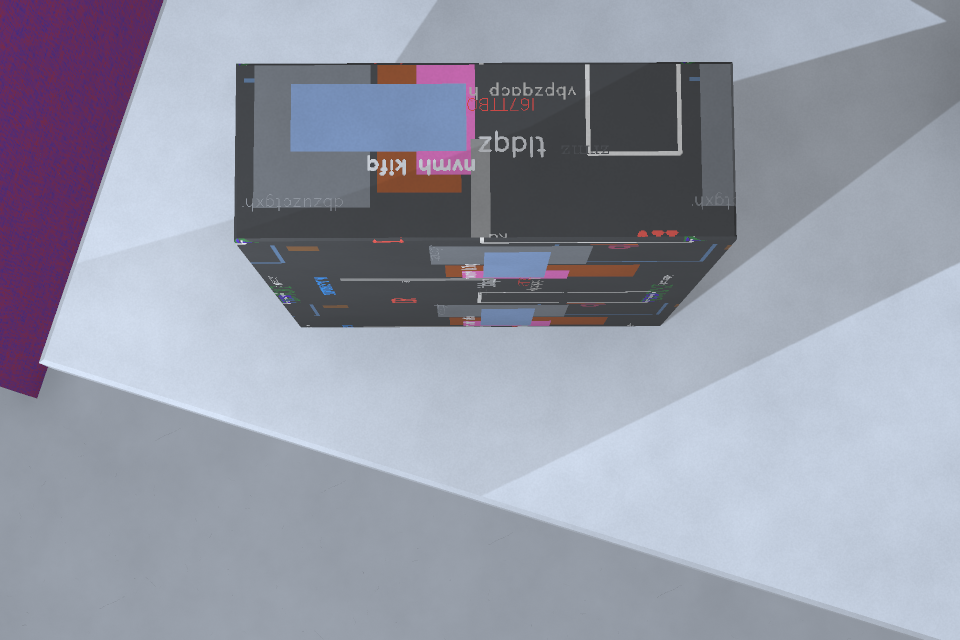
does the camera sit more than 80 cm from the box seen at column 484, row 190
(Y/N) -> N.
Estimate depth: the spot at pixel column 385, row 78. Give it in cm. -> About 52.9 cm.
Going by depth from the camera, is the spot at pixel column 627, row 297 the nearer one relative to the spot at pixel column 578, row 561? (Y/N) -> Y.
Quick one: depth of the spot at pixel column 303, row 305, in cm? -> About 66.5 cm.
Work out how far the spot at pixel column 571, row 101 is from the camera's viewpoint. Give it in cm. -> About 52.9 cm.
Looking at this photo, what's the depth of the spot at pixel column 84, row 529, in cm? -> About 158.0 cm.
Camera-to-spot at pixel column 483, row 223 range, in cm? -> About 52.4 cm.
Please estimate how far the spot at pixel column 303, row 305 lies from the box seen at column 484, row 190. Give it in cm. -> About 15.9 cm.
